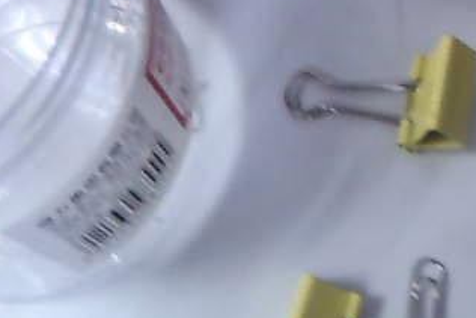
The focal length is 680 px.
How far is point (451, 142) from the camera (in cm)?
16.8
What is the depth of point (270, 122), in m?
0.186
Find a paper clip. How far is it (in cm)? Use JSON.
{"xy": [433, 121], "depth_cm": 16.3}
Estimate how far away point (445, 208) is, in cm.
17.0
